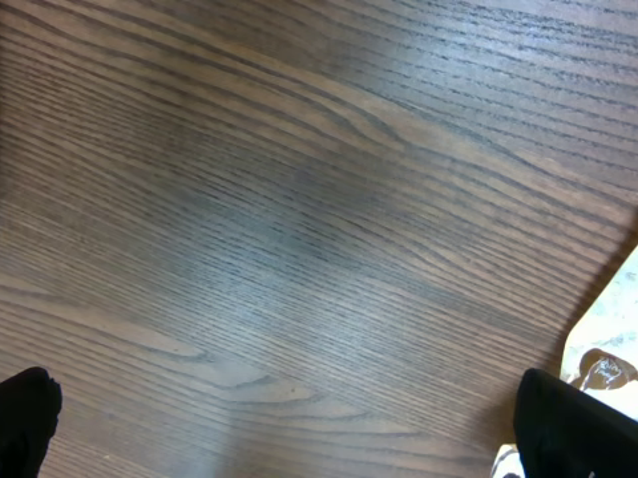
Is the surface at (266,72) in excess of 3 inches from the lens? True or false?
true
is the surface at (606,311) behind the surface at (53,446) depth-wise
True or false?
false
What is the depth value of the surface at (383,76)? [inches] Number only.
7.0
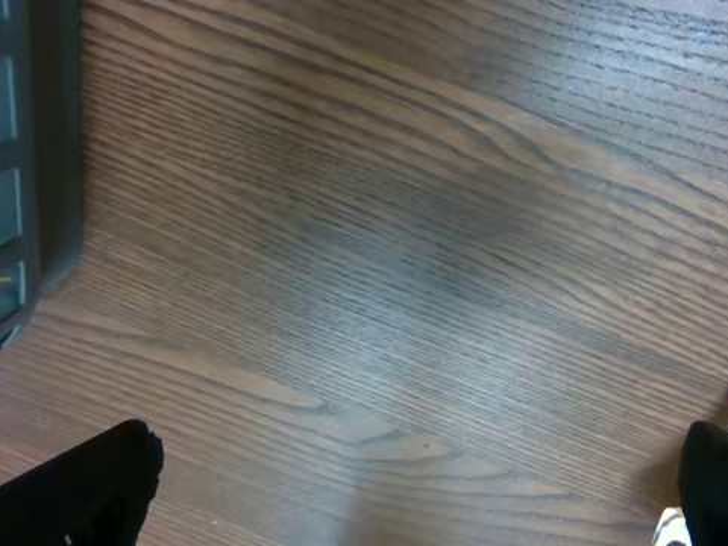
Is the surface at (169,260) in excess of 7.3 inches from the lens? True or false?
true
What is the depth value of the surface at (442,126)? [inches] Number only.
7.2
